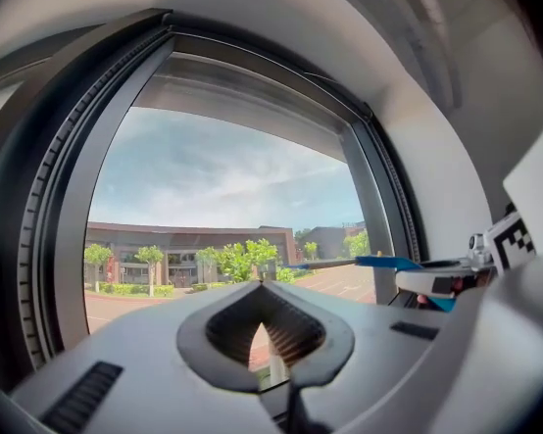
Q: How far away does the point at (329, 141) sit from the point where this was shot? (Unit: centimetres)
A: 59.9 centimetres
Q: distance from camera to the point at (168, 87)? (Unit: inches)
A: 11.0 inches
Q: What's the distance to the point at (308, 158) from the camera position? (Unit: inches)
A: 20.1 inches
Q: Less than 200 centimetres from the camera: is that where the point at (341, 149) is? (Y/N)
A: Y
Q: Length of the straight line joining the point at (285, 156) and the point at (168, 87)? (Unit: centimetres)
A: 43.0 centimetres
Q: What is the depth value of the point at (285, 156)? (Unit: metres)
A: 0.465 metres
